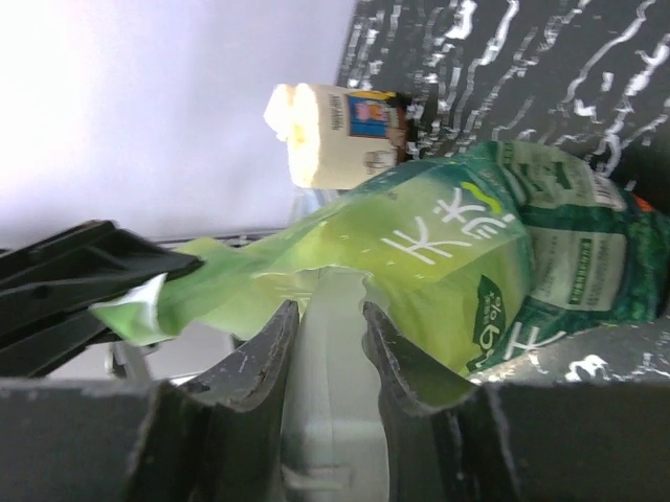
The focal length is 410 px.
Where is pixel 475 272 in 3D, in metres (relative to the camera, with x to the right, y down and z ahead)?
(0.061, 0.008, 0.184)

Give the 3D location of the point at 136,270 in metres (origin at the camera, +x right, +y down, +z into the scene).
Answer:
(-0.116, 0.009, 0.234)

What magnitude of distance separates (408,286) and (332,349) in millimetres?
66

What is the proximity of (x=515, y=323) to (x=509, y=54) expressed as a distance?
221mm

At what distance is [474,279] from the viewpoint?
18.3 cm

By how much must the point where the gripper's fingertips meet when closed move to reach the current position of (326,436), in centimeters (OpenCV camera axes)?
(-0.1, 2.2, -5.6)

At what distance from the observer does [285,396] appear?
0.313ft

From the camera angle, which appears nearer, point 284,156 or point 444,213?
point 444,213

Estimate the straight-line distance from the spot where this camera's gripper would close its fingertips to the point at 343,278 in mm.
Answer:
23

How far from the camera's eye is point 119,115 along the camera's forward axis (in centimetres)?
63.9

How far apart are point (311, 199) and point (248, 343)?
703 millimetres

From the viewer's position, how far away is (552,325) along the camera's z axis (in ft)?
0.783

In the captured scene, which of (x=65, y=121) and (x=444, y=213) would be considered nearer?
(x=444, y=213)

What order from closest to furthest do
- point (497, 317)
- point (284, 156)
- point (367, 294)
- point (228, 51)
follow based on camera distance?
point (367, 294) < point (497, 317) < point (228, 51) < point (284, 156)

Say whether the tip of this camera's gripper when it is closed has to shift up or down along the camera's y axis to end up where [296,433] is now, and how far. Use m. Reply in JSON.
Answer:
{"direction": "down", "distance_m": 0.021}

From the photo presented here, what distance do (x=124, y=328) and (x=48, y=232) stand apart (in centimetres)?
76.6

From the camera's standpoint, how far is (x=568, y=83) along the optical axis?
28.0 centimetres

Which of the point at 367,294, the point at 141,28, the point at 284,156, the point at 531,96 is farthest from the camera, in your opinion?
the point at 284,156

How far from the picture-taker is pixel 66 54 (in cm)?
55.2

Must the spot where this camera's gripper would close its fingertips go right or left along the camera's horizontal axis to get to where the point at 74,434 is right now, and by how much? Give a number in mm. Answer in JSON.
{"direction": "left", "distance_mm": 19}

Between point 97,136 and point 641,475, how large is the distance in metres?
0.778

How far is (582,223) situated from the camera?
0.220 metres

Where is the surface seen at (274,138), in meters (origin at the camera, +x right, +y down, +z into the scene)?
(-0.118, -0.215, 0.753)

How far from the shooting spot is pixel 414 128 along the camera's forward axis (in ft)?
1.508

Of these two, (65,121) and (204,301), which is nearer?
(204,301)

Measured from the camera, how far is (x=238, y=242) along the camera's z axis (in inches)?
36.69

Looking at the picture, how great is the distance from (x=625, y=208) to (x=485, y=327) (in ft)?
0.386
